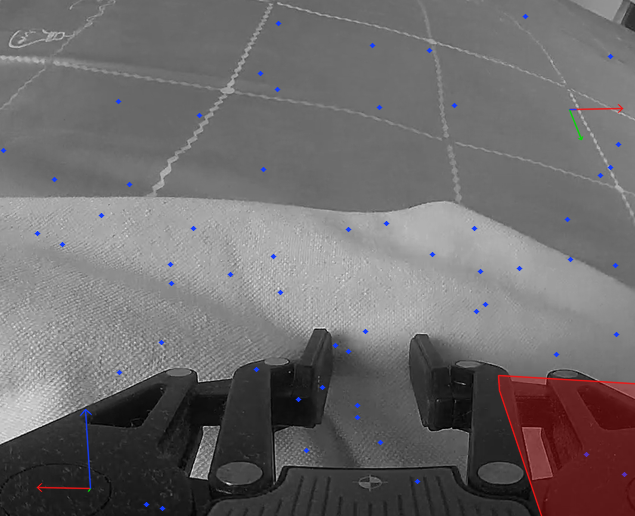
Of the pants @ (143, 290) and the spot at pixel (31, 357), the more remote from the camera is the pants @ (143, 290).
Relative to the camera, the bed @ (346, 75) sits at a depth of thirty-two centimetres.
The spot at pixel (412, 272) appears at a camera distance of eighteen centimetres.
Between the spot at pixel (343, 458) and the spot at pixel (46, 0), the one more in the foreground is the spot at pixel (343, 458).
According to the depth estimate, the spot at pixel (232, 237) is seventeen centimetres from the camera.
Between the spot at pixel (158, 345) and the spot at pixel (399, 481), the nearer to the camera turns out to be the spot at pixel (399, 481).
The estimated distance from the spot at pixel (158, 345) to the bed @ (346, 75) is twenty-six centimetres.
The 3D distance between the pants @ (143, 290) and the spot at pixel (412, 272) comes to ten centimetres.
